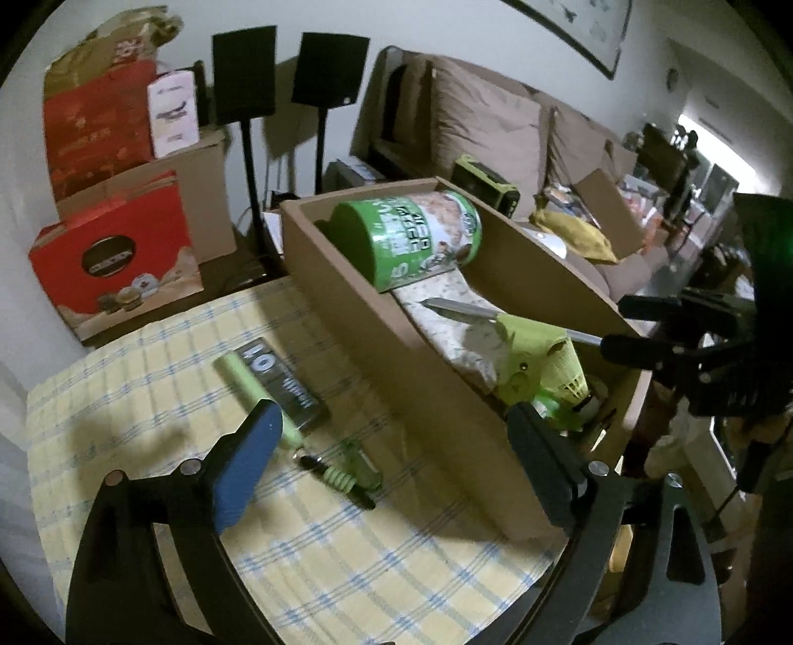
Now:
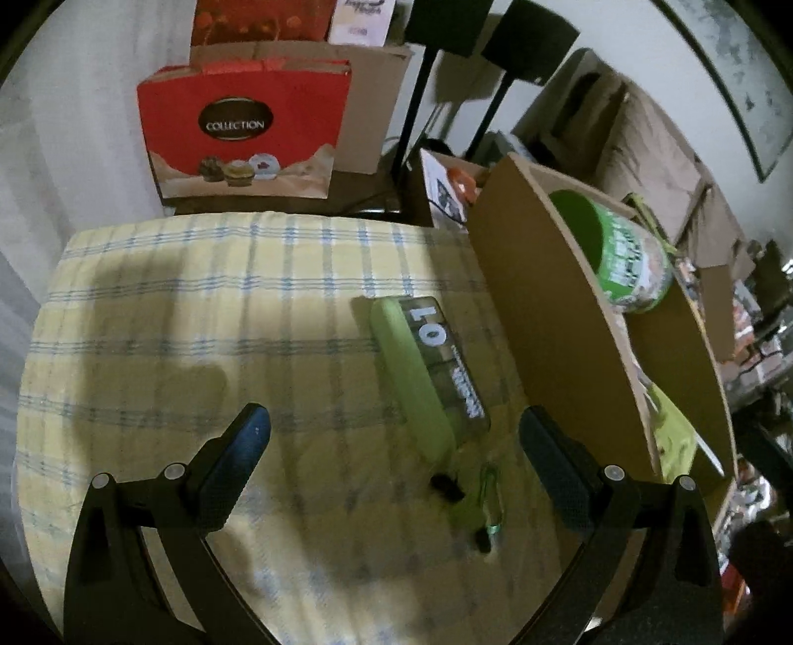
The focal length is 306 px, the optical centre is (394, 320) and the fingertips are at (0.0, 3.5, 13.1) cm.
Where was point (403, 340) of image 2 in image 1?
[243, 375]
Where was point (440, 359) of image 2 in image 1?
[272, 377]
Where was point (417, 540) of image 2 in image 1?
[311, 513]
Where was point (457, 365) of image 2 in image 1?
[286, 376]
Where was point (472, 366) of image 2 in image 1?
[307, 373]
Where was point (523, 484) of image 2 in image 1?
[388, 445]
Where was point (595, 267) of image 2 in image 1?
[366, 258]
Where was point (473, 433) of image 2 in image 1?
[315, 420]
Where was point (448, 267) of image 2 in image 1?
[277, 308]
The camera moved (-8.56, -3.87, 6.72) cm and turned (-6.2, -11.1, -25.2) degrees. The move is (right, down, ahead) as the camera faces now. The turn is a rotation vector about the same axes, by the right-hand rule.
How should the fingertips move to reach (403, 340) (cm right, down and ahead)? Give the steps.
Match in image 1: (243, 375)
Lens distortion: too large to triangulate
Depth ≈ 17.7 cm
Right of the camera = (x - centre x) * depth / focal length = (403 - 394) * 17.7 / 306 = 0.5 cm
Down from the camera = (y - centre y) * depth / focal length = (340 - 320) * 17.7 / 306 = 1.2 cm
Offset = (right, down, depth) - fingertips = (0.5, 1.2, 17.7) - (0.0, 3.5, 13.1) = (0.5, -2.3, 4.6) cm
Between the fingers? no
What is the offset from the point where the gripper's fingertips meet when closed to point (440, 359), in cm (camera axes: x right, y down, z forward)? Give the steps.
Match in image 1: (272, 377)
Lens distortion: too large to triangulate
Depth ≈ 18.0 cm
Right of the camera = (x - centre x) * depth / focal length = (440 - 394) * 18.0 / 306 = 2.7 cm
Down from the camera = (y - centre y) * depth / focal length = (359 - 320) * 18.0 / 306 = 2.3 cm
Offset = (right, down, depth) - fingertips = (2.7, 2.3, 18.0) - (0.0, 3.5, 13.1) = (2.7, -1.2, 4.9) cm
Between the fingers? no
